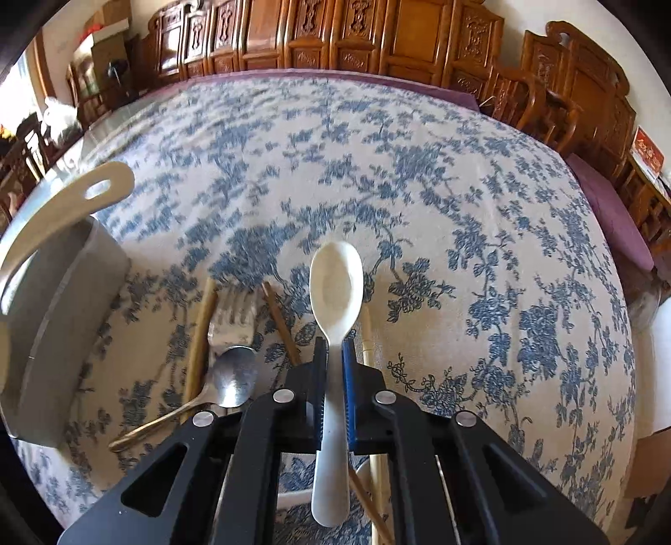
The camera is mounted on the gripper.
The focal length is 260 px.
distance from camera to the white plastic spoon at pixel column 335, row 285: 0.153 m.
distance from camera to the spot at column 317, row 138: 0.267 m.
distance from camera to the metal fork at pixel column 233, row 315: 0.148 m.
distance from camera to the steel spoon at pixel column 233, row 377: 0.118 m.
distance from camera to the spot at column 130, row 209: 0.212 m.
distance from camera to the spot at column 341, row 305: 0.147 m.
